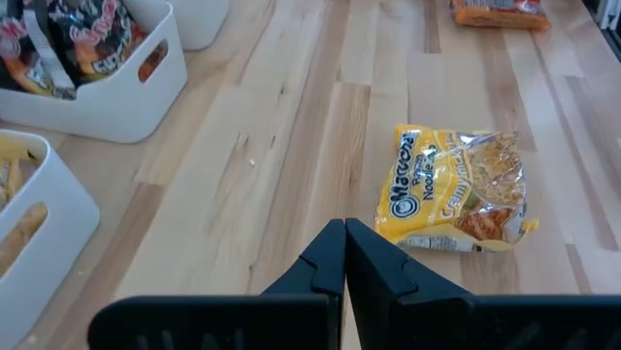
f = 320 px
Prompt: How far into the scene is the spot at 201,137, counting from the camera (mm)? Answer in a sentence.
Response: The estimated depth of the spot at 201,137 from the camera is 324 mm.

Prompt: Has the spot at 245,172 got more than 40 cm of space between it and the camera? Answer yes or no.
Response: no

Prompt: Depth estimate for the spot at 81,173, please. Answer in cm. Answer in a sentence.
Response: The distance between the lens and the spot at 81,173 is 29.6 cm.

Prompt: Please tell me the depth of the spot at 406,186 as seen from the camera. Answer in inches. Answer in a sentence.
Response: Looking through the camera, the spot at 406,186 is about 10.1 in away.

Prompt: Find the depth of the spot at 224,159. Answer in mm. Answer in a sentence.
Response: The spot at 224,159 has a depth from the camera of 309 mm.

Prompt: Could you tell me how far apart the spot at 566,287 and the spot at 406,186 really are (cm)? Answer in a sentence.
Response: The real-world distance between the spot at 566,287 and the spot at 406,186 is approximately 14.6 cm.

